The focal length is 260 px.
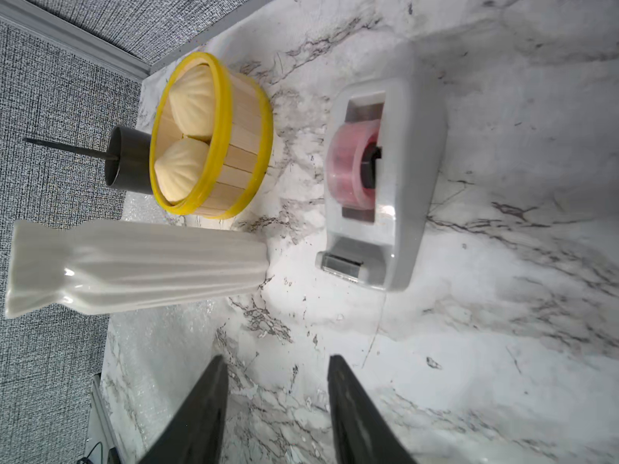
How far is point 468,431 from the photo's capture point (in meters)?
0.158

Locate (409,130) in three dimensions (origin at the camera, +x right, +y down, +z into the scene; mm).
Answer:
(51, -49, 142)

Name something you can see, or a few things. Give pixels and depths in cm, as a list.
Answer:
- grey tape dispenser (381,180): 14.9 cm

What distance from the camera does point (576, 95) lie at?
14.0 centimetres

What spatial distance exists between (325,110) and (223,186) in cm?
11.4

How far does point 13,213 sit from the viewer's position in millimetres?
464

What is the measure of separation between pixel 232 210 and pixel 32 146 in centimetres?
54.2

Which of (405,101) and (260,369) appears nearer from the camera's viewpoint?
(405,101)

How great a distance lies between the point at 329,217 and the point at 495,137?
0.100m

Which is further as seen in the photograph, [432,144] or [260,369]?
[260,369]

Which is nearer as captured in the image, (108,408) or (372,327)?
(372,327)

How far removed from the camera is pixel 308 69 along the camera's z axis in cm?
24.4

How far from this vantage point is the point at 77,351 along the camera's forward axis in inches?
23.23

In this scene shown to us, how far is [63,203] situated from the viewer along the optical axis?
521 millimetres

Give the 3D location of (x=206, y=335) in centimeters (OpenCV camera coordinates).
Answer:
(-12.9, 11.9, 31.1)

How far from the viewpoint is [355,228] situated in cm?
16.8

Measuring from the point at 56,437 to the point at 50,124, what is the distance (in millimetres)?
704

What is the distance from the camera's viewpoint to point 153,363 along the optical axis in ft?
1.325
